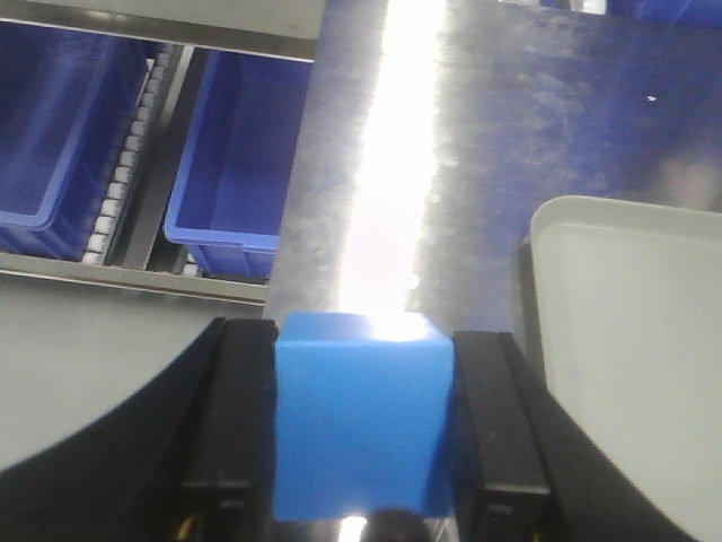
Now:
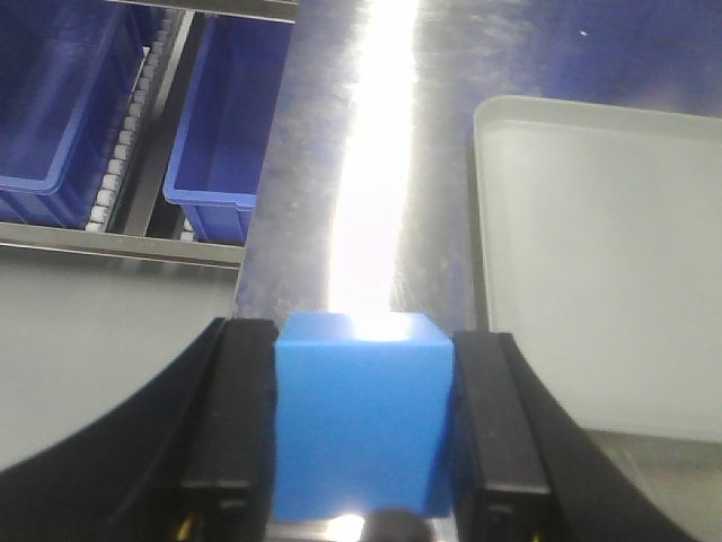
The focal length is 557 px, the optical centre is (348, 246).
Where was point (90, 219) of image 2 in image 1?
[88, 249]
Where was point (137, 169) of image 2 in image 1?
[139, 193]
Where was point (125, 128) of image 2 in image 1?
[127, 147]
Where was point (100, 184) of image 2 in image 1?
[99, 210]
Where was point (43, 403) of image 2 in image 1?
[37, 441]
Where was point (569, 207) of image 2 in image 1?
[648, 346]
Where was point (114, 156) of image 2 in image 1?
[115, 179]
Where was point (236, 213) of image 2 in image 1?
[243, 254]
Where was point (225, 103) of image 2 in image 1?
[233, 122]
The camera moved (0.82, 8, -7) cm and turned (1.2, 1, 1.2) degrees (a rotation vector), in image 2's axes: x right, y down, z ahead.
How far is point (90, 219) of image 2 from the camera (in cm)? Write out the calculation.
In image 1: (88, 249)
Lens distortion: small
Without the rotation = (88, 249) rotated by (-1.2, -1, -1.2) degrees = (76, 266)
Shift in y = 266 − 219 = 47 px
Pixels from centre = 266 − 246 = 20 px
Depth = (focal length × move down − pixels from centre × move ahead) / shift = (557 × 8 − 20 × (-7)) / 47 = (4456 − (-140)) / 47 = 4596 / 47 = 97.8 cm
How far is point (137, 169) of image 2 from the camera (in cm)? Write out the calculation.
In image 1: (139, 193)
Lens distortion: small
Without the rotation = (139, 193) rotated by (-1.2, -1, -1.2) degrees = (127, 209)
Shift in y = 209 − 169 = 40 px
Pixels from centre = 209 − 246 = -37 px
Depth = (focal length × move down − pixels from centre × move ahead) / shift = (557 × 8 − (-37) × (-7)) / 40 = (4456 − 259) / 40 = 4197 / 40 = 104.9 cm
